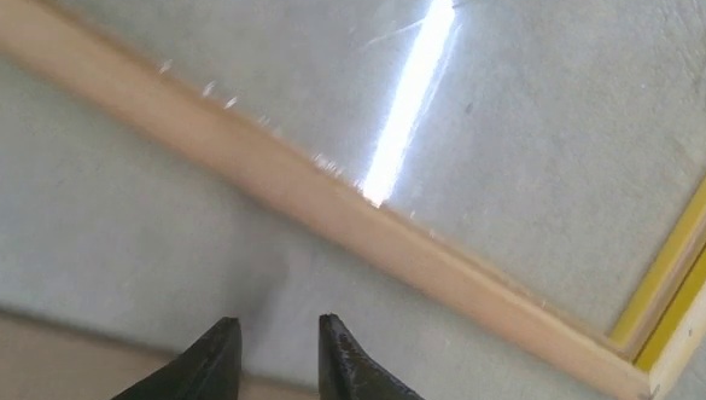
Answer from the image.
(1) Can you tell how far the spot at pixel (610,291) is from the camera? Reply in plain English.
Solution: In camera coordinates, the spot at pixel (610,291) has a depth of 0.213 metres.
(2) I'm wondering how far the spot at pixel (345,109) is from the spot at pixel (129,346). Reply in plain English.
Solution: From the spot at pixel (129,346) to the spot at pixel (345,109) it is 0.099 metres.
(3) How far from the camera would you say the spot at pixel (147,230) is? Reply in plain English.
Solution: In camera coordinates, the spot at pixel (147,230) has a depth of 0.149 metres.
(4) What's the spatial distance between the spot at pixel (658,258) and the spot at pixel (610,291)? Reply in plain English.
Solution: The spot at pixel (658,258) and the spot at pixel (610,291) sit about 0.025 metres from each other.
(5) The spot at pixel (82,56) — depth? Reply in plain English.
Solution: Along the camera's viewing axis, the spot at pixel (82,56) is 0.125 metres out.
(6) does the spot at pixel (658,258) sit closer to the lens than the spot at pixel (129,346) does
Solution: No
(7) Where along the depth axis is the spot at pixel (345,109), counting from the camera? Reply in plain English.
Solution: From where the picture was taken, the spot at pixel (345,109) is about 0.166 metres away.
